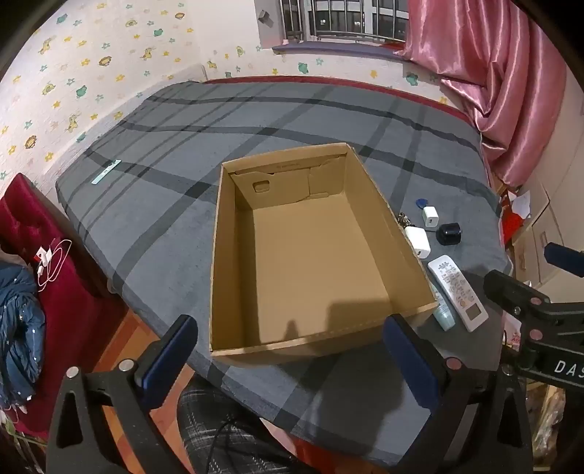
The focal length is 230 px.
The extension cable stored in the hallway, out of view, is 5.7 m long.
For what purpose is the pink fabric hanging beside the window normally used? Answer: Covering the window
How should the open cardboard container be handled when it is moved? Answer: It should be supported from beneath or held gently by opposite sides so that its walls do not bend.
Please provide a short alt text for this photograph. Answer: An open, empty cardboard box rests on a dark striped surface beside several small items, with black robotic grippers in the foreground.
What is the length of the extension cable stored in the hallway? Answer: 5.7 m
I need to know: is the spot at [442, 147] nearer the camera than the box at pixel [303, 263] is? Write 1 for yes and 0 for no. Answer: 0
